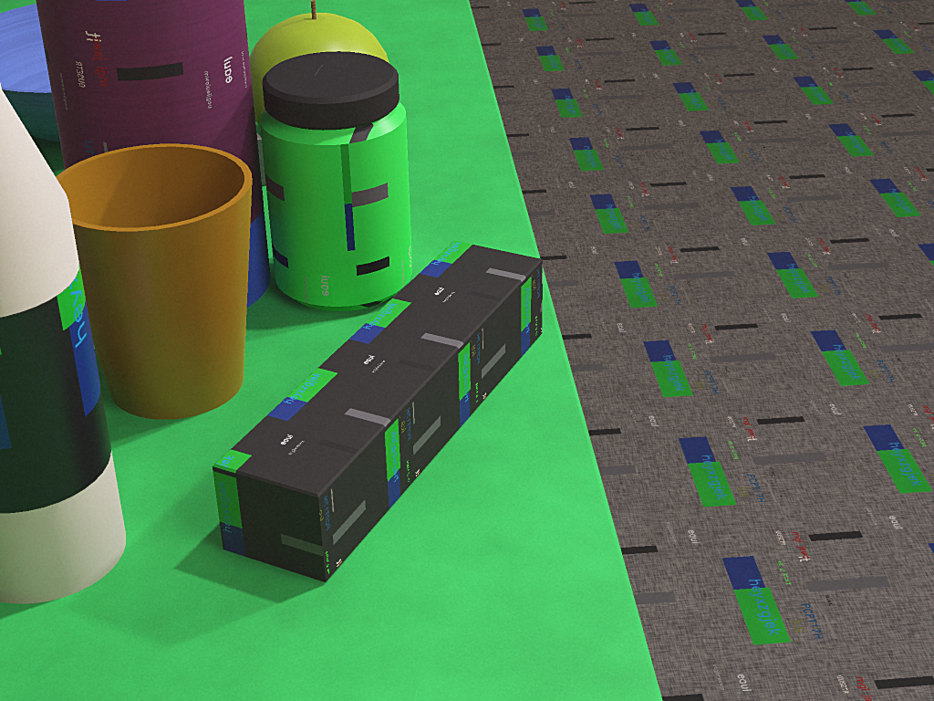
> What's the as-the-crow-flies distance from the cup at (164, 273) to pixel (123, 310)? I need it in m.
0.026
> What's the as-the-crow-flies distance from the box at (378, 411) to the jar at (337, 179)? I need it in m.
0.143
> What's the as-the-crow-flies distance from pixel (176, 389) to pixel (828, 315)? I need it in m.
1.864
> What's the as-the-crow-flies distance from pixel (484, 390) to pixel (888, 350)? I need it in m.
1.741
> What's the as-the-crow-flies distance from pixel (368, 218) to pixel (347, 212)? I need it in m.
0.010
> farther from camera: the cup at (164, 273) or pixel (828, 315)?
pixel (828, 315)
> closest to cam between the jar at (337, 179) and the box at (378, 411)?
box
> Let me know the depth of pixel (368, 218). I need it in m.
0.676
